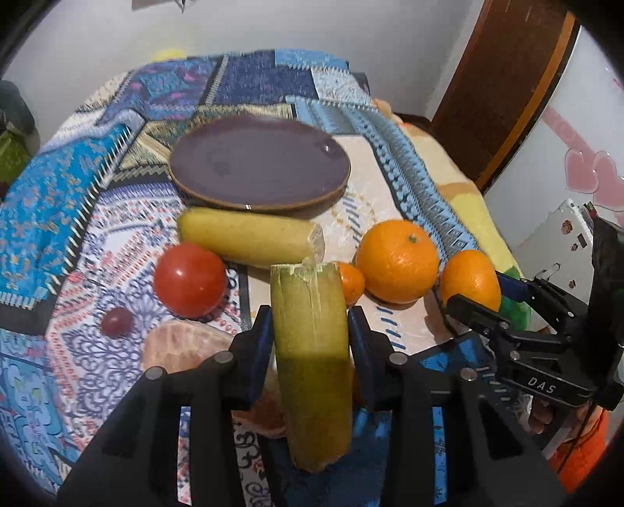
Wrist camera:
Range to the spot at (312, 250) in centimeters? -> 13.9
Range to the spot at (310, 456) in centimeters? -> 8.7
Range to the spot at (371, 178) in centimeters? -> 27.0
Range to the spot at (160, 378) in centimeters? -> 6.0
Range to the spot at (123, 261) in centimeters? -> 15.3
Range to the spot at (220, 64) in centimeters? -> 39.5
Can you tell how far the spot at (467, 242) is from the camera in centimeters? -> 23.9
